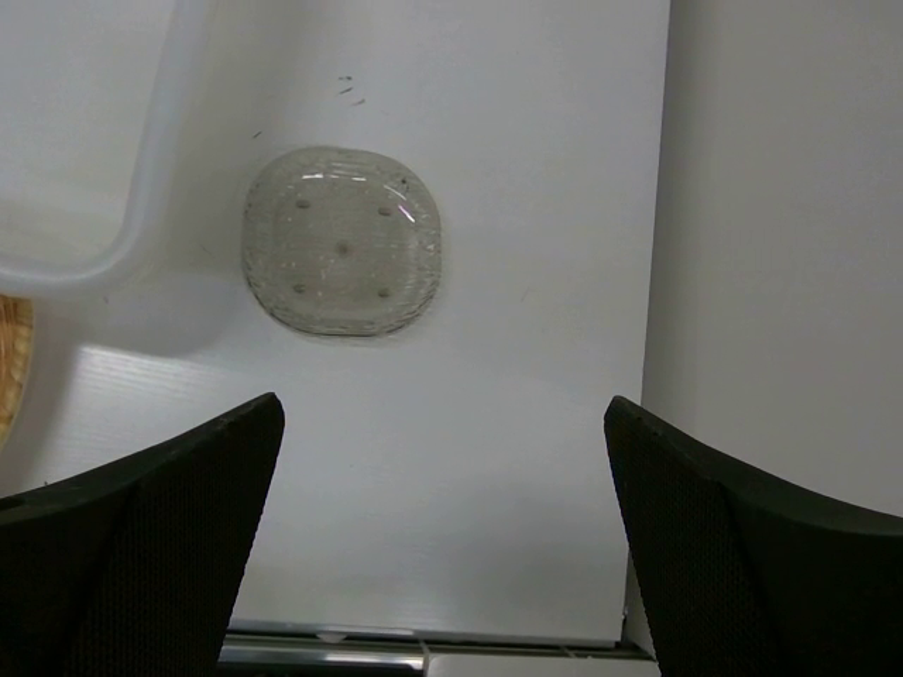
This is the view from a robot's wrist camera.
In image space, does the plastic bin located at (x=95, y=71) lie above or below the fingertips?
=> The plastic bin located at (x=95, y=71) appears above the fingertips in the photo.
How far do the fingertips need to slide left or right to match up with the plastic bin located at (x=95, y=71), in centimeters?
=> Looks like 25.1 cm to the left.
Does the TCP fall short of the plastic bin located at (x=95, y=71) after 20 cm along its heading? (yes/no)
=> yes
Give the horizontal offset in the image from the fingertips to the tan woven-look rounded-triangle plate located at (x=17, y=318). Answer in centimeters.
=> I'd say 26.3 cm to the left.
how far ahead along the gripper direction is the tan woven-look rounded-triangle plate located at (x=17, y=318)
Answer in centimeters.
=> Around 13.6 cm to go.
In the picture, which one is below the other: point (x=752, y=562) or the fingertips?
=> Point (x=752, y=562) appears below the fingertips in the picture.
